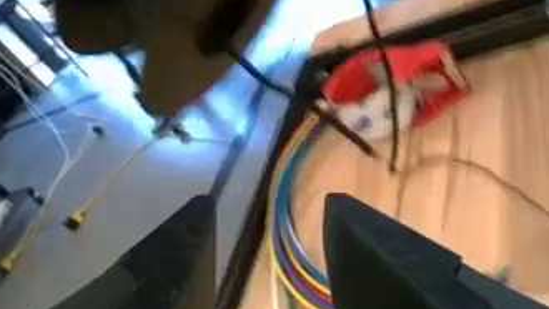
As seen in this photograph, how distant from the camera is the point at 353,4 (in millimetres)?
2651

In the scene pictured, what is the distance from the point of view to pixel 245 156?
7.457 ft

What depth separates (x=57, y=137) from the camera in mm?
3787

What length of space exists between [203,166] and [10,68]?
2.665 metres

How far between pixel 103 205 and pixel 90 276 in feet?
1.581

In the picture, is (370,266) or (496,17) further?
(496,17)

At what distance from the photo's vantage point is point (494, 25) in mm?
570

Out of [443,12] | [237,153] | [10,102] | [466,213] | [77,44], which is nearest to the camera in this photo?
[77,44]

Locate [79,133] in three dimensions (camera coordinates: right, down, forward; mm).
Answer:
(-1347, -142, 3578)

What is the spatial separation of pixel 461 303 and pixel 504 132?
0.461m

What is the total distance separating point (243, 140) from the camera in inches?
93.24

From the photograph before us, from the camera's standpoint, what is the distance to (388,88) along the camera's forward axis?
0.537 m

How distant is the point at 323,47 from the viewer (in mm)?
750

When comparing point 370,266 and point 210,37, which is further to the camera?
point 210,37

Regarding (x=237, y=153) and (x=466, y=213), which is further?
(x=237, y=153)

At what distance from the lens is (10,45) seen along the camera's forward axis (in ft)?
13.541

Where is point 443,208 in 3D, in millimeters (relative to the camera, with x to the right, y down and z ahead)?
(140, 45, 469)

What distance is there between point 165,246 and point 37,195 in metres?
3.432

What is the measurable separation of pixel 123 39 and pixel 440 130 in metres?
0.428

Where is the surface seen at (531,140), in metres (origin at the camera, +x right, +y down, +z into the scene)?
(0.211, -0.012, 0.468)

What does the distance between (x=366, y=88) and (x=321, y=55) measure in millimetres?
148

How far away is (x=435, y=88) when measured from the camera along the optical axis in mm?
559

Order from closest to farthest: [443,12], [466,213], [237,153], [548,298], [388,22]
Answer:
[548,298] → [466,213] → [443,12] → [388,22] → [237,153]
